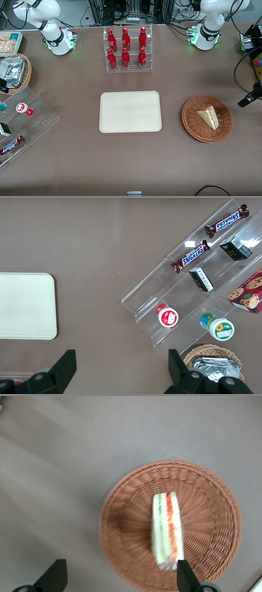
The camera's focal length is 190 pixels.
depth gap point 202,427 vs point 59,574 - 0.278 m
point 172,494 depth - 0.394 m
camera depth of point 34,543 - 0.462 m
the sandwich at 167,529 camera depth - 0.343 m
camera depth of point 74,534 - 0.453 m
